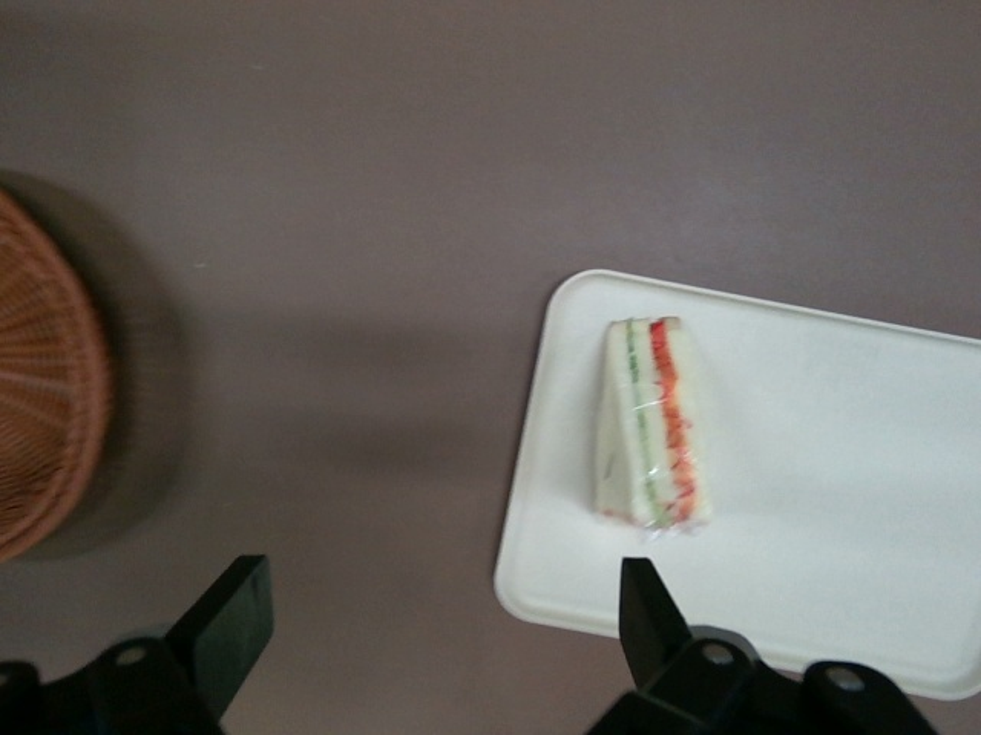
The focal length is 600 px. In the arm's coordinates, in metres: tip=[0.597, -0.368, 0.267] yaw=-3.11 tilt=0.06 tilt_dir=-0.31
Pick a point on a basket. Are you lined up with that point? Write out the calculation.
Basket: pixel (55, 389)
Spot straight below the gripper: (497, 394)
Gap right in the image ≈ -0.319 m
Gap up in the image ≈ 0.008 m
Image right, in the arm's axes = (cos(yaw), sin(yaw)) = (cos(-3.11), sin(-3.11)) = (-1.000, -0.032)
Image up, in the arm's axes = (-sin(yaw), cos(yaw)) = (0.032, -1.000)
Move = gap right × image right + gap up × image up = -0.319 × (-1.000, -0.032) + 0.008 × (0.032, -1.000) = (0.319, 0.002) m
Goal = tip + move = (0.597, -0.368) + (0.319, 0.002) = (0.916, -0.366) m
Distance to move = √(0.319² + 0.002²) = 0.319 m
Lined up (within 0.02 m)? 0.319 ≥ 0.02, so no
